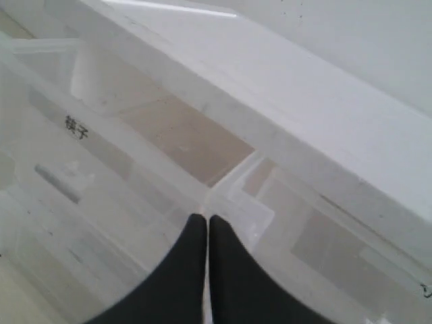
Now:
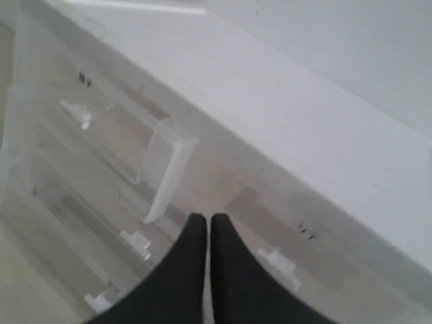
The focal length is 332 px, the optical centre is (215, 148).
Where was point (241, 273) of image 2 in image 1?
on the gripper
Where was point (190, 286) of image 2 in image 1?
on the gripper
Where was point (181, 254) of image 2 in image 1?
on the gripper
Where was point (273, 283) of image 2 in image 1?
on the gripper
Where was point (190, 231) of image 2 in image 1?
on the gripper
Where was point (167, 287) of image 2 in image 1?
on the gripper
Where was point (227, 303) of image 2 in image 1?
on the gripper
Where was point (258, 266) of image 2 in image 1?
on the gripper
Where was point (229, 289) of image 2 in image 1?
on the gripper
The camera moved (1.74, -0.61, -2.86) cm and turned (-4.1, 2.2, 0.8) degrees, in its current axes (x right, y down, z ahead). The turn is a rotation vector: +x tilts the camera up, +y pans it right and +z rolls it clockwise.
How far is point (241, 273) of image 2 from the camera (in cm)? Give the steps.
Match in image 1: it moves with the camera, so can't triangulate
Depth ≈ 7.8 cm
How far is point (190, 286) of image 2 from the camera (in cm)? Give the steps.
Match in image 1: it moves with the camera, so can't triangulate
Depth ≈ 7.2 cm
